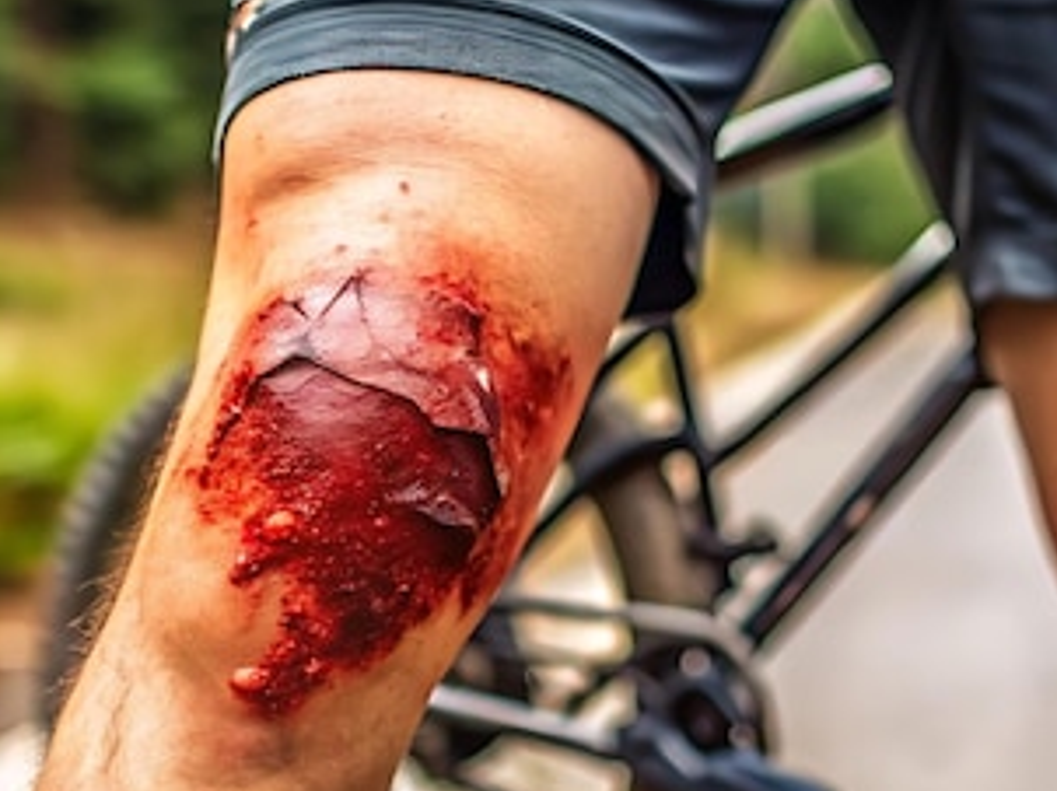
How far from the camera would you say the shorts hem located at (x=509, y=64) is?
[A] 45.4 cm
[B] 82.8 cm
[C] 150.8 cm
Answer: B
